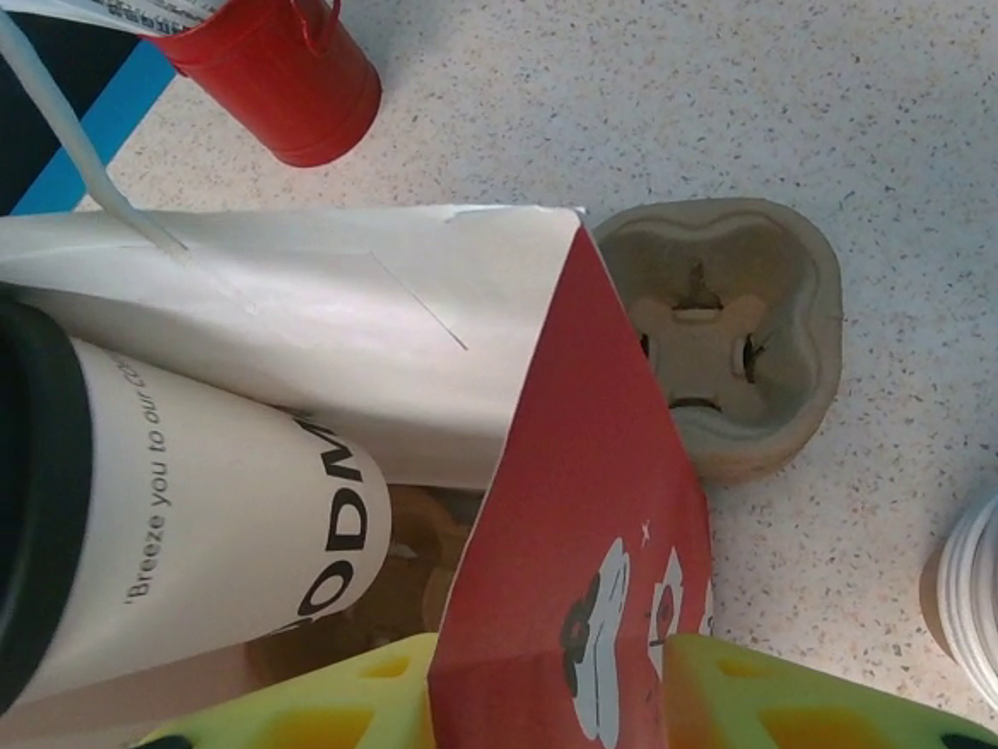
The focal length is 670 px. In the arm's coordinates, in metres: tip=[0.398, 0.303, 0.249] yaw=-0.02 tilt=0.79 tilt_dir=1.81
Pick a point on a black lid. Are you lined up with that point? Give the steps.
Black lid: at (43, 392)
Going straight down, the gripper lands at: (559, 665)
Gap right in the picture ~ -0.090 m
Gap up in the picture ~ 0.044 m
Picture right, in the arm's axes = (cos(yaw), sin(yaw)) = (cos(-0.02), sin(-0.02)) = (1.000, -0.020)
Picture up, in the arm's axes = (-sin(yaw), cos(yaw)) = (0.020, 1.000)
Move = gap right * picture right + gap up * picture up = -0.090 * (1.000, -0.020) + 0.044 * (0.020, 1.000) = (-0.089, 0.046) m
Goal = tip + move = (0.398, 0.303) + (-0.089, 0.046) = (0.309, 0.349) m
Distance to move = sqrt((-0.089)**2 + 0.046**2) = 0.100 m
Lined up (within 0.02 m)? 0.100 >= 0.02, so no
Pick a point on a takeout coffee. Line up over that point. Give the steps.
Takeout coffee: at (183, 520)
Going straight down, the gripper lands at: (559, 665)
Gap right in the picture ~ -0.085 m
Gap up in the picture ~ 0.026 m
Picture right, in the arm's axes = (cos(yaw), sin(yaw)) = (cos(-0.02), sin(-0.02)) = (1.000, -0.020)
Picture up, in the arm's axes = (-sin(yaw), cos(yaw)) = (0.020, 1.000)
Move = gap right * picture right + gap up * picture up = -0.085 * (1.000, -0.020) + 0.026 * (0.020, 1.000) = (-0.084, 0.028) m
Goal = tip + move = (0.398, 0.303) + (-0.084, 0.028) = (0.314, 0.331) m
Distance to move = sqrt((-0.084)**2 + 0.028**2) = 0.089 m
Lined up before the move (within 0.02 m)? 0.089 >= 0.02, so no
